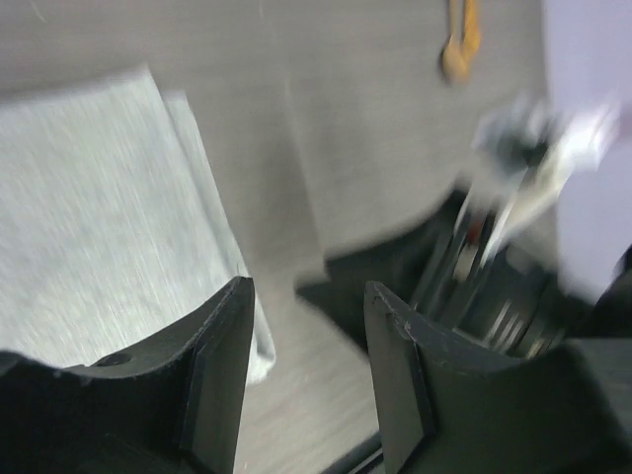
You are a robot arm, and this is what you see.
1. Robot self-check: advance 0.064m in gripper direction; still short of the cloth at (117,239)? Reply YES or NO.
YES
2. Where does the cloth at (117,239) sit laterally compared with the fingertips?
left by 13.9cm
